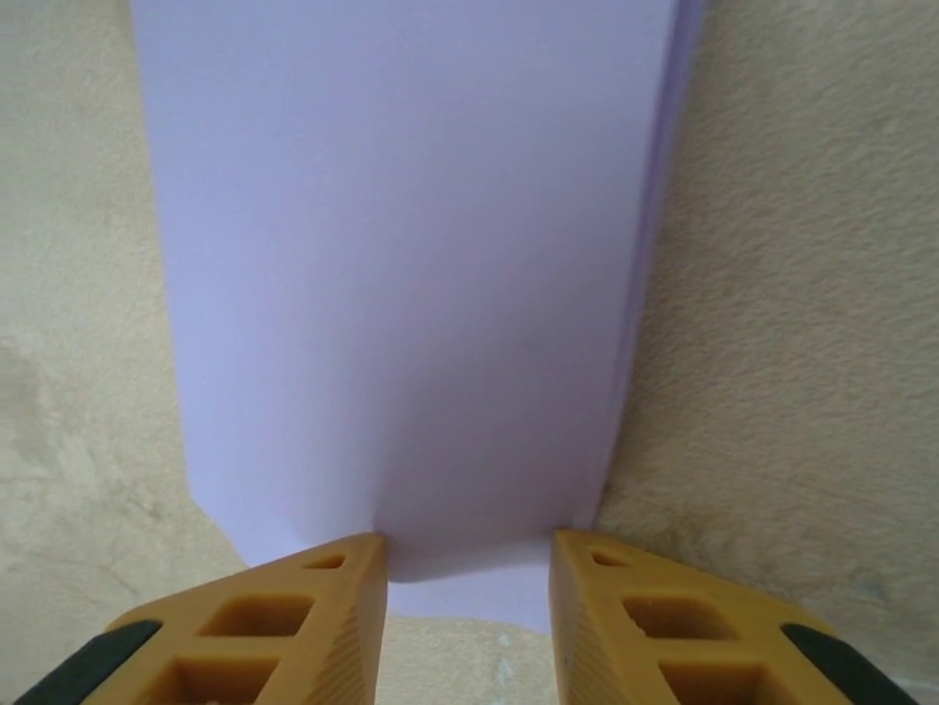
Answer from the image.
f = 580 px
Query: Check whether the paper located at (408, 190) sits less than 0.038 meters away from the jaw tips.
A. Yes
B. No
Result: B.
